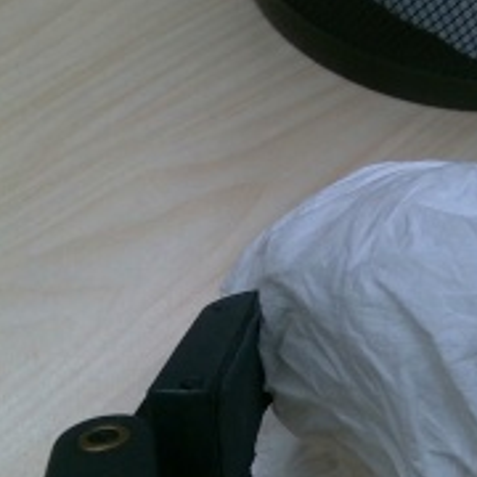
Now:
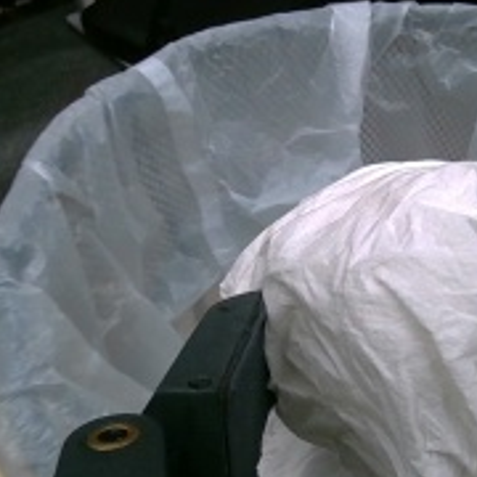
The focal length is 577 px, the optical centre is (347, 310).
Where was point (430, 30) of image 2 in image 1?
out of view
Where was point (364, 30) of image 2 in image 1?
out of view
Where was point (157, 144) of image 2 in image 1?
out of view
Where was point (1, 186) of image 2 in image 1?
out of view
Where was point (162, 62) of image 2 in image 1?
out of view
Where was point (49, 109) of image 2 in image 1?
out of view
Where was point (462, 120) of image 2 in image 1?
out of view
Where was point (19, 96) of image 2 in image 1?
out of view
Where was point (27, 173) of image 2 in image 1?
out of view
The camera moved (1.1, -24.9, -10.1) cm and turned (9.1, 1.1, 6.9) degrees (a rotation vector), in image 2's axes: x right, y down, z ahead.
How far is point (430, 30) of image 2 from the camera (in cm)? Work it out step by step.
Match in image 1: out of view, so can't triangulate
Depth ≈ 23.9 cm
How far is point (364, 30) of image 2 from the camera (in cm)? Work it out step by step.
Match in image 1: out of view, so can't triangulate
Depth ≈ 23.5 cm
